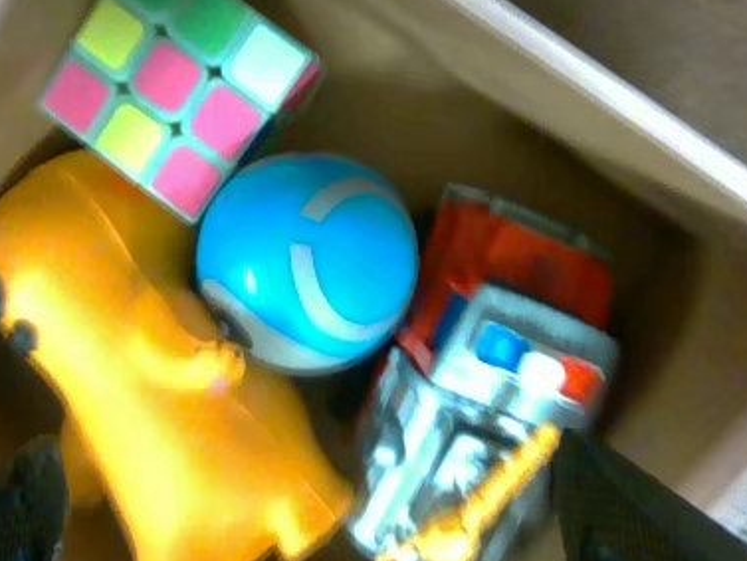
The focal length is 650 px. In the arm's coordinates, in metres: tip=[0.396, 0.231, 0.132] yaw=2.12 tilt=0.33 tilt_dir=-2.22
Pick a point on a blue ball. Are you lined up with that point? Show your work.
Blue ball: pixel (306, 238)
Going straight down, the gripper lands at: (327, 344)
Error right in the picture ~ -0.006 m
Error up in the picture ~ 0.027 m
Picture right, in the arm's axes = (cos(yaw), sin(yaw)) = (cos(2.12), sin(2.12)) = (-0.522, 0.853)
Picture up, in the arm's axes = (-sin(yaw), cos(yaw)) = (-0.853, -0.522)
Move = error right * picture right + error up * picture up = -0.006 * (-0.522, 0.853) + 0.027 * (-0.853, -0.522) = (-0.020, -0.019) m
Target = tip + move = (0.396, 0.231) + (-0.020, -0.019) = (0.376, 0.212) m
Distance to move = sqrt((-0.020)**2 + (-0.019)**2) = 0.028 m
Lined up (within 0.02 m)? 0.028 >= 0.02, so no
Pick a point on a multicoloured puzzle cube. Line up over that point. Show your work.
Multicoloured puzzle cube: pixel (183, 72)
Going straight down, the gripper lands at: (327, 344)
Error right in the picture ~ -0.041 m
Error up in the picture ~ 0.069 m
Picture right, in the arm's axes = (cos(yaw), sin(yaw)) = (cos(2.12), sin(2.12)) = (-0.522, 0.853)
Picture up, in the arm's axes = (-sin(yaw), cos(yaw)) = (-0.853, -0.522)
Move = error right * picture right + error up * picture up = -0.041 * (-0.522, 0.853) + 0.069 * (-0.853, -0.522) = (-0.037, -0.071) m
Target = tip + move = (0.396, 0.231) + (-0.037, -0.071) = (0.359, 0.160) m
Distance to move = sqrt((-0.037)**2 + (-0.071)**2) = 0.080 m
Lined up before the move (within 0.02 m)? 0.080 >= 0.02, so no
